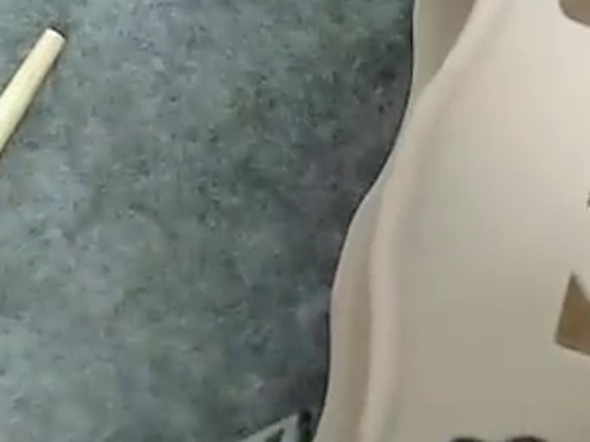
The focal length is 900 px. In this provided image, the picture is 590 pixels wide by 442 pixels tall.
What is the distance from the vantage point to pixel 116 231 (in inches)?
7.16

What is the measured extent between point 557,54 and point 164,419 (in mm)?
100

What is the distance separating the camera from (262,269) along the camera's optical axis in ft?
0.60

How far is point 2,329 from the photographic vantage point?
17.9 cm

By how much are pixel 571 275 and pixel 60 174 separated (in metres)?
0.10

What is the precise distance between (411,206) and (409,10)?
0.07 metres

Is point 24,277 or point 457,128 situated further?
point 24,277

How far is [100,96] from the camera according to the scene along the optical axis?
0.609 feet

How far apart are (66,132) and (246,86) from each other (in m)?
0.04

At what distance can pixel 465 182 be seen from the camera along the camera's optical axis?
0.14 meters

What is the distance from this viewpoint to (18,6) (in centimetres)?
18.8

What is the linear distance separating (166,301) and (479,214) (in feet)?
0.24

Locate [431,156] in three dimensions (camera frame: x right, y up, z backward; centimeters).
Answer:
(2.1, 1.0, -13.6)

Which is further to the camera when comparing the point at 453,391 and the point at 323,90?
the point at 323,90

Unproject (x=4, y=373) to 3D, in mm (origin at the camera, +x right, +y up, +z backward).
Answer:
(-55, -29, -177)

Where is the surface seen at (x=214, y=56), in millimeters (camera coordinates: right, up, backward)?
(-16, 33, -187)

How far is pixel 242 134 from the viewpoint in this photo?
185 millimetres

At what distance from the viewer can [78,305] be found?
180 mm

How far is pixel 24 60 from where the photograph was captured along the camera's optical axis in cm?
18.6
